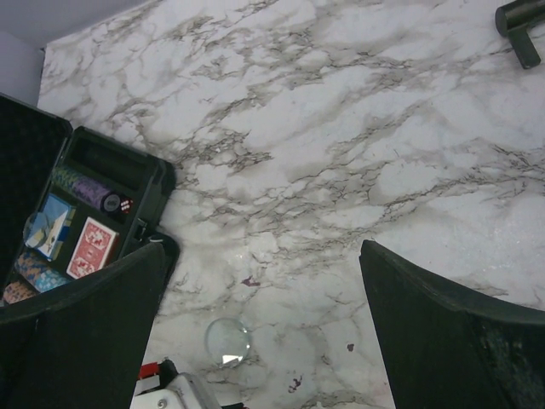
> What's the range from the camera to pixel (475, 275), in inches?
13.5in
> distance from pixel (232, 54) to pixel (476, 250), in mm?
433mm
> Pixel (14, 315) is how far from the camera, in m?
0.072m
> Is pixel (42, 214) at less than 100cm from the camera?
Yes
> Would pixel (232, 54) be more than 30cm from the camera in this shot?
Yes
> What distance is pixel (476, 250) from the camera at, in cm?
34.7cm
